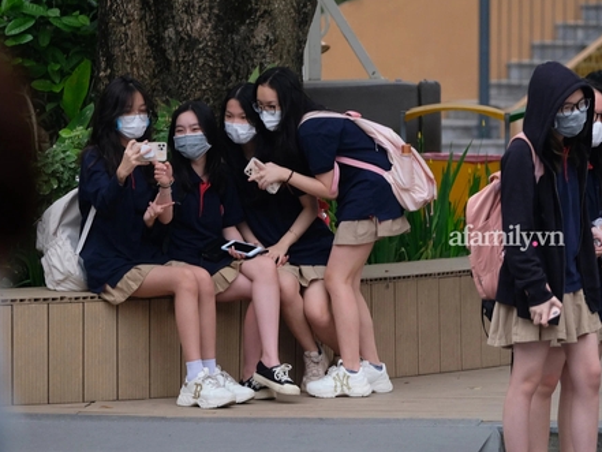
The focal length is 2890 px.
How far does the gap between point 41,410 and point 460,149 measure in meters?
19.7

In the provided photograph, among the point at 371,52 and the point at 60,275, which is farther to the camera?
the point at 371,52

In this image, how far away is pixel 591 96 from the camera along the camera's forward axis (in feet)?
32.4

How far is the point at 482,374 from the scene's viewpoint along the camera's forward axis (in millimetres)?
14262

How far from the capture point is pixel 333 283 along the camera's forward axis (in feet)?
42.8

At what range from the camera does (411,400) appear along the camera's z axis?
42.5ft

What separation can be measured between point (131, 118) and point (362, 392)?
1653mm

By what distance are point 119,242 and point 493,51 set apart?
2619 centimetres

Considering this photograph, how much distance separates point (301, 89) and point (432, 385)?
158cm

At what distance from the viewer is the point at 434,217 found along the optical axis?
15.4m

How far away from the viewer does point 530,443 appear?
10504mm

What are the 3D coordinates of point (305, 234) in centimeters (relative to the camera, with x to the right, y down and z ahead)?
(2, 4, 1342)

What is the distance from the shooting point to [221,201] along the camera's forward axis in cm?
1322

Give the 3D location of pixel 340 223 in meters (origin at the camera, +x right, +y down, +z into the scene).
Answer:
(0.18, -0.01, 13.10)

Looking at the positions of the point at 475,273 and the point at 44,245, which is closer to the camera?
the point at 475,273

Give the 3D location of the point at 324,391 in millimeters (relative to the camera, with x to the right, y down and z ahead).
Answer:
(105, 747, 13068)

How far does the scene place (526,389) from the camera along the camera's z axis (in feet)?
32.5

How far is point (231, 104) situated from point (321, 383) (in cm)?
133

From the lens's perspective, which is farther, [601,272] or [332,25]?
[332,25]

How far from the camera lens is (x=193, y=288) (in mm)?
12518

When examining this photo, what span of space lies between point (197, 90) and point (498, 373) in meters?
2.61

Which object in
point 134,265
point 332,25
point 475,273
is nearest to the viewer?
point 475,273

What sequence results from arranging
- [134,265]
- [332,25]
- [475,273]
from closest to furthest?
[475,273], [134,265], [332,25]
